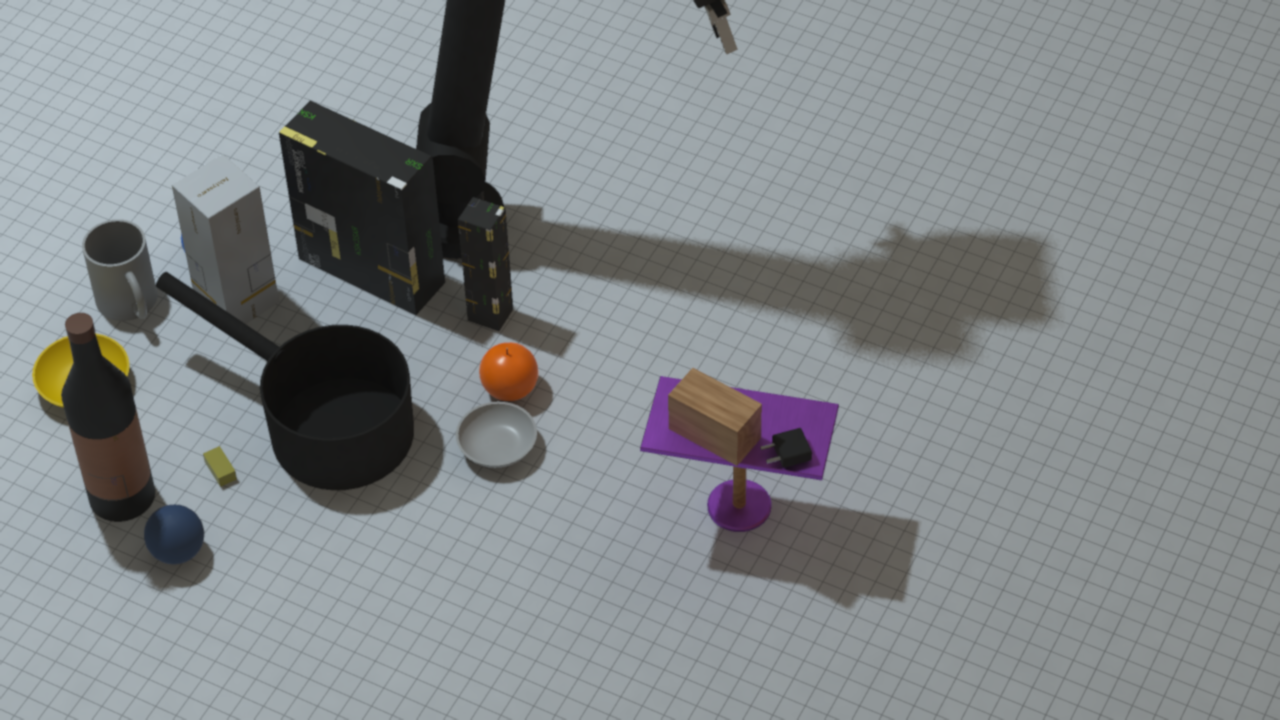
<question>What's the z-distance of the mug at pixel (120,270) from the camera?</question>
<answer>Seen from the camera, the mug at pixel (120,270) lies at a depth of 3.51 metres.</answer>
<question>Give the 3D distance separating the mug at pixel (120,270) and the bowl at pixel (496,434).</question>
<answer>Going straight from the mug at pixel (120,270) to the bowl at pixel (496,434) covers 0.49 metres.</answer>
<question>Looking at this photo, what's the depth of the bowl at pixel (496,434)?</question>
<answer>The camera is separated from the bowl at pixel (496,434) by 3.45 metres.</answer>
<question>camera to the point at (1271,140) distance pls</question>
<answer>As far as I can tell, the point at (1271,140) is 3.73 metres from the camera.</answer>
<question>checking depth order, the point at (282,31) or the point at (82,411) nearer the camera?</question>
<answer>Between the point at (82,411) and the point at (282,31), the nearer to the camera turns out to be the point at (82,411).</answer>
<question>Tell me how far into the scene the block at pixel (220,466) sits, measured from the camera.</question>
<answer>Along the camera's viewing axis, the block at pixel (220,466) is 3.42 metres out.</answer>
